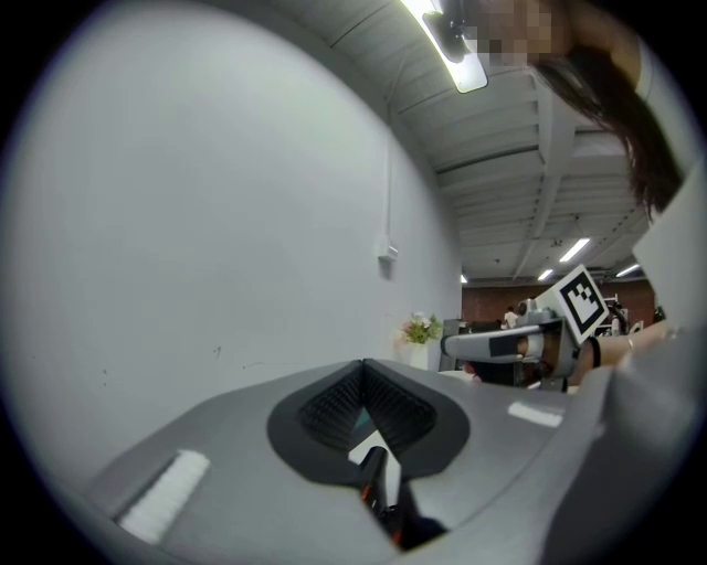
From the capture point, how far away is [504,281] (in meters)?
3.836

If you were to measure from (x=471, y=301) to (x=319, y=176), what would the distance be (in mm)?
5496

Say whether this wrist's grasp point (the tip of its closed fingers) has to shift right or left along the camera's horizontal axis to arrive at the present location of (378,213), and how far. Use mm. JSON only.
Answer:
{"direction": "right", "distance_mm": 88}

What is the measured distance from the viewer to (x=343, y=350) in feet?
1.608

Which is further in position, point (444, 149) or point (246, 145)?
point (444, 149)

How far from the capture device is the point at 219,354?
258 millimetres

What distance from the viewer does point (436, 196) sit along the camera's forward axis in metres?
1.364

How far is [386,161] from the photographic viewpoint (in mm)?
730

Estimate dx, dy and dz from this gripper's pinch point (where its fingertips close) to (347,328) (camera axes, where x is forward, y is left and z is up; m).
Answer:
(0.399, 0.031, -0.094)

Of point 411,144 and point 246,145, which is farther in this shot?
point 411,144

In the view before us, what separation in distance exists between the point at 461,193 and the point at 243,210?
2.297m

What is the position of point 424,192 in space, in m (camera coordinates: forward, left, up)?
(1.107, -0.522, 0.665)

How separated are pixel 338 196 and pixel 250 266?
13.64 inches

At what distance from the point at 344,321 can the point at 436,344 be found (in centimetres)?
100.2

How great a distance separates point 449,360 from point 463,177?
68.19 inches

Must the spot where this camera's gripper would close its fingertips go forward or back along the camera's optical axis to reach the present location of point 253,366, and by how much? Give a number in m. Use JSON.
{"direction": "forward", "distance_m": 0.194}

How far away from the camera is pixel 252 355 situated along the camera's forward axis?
1.004 feet

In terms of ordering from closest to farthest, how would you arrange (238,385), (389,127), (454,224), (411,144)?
(238,385), (389,127), (411,144), (454,224)

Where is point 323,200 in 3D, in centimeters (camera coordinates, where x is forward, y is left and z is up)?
(45.8, 9.3, 23.9)

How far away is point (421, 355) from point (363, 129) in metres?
1.023

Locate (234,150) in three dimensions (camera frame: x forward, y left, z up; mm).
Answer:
(273, 275, 301)

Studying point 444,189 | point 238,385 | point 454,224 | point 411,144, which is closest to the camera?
point 238,385

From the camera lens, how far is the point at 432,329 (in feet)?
1.965

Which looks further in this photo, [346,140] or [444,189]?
[444,189]

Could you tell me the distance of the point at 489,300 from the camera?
162.70 inches

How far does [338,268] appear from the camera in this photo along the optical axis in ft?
1.615

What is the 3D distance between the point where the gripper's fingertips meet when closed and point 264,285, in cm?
31.0
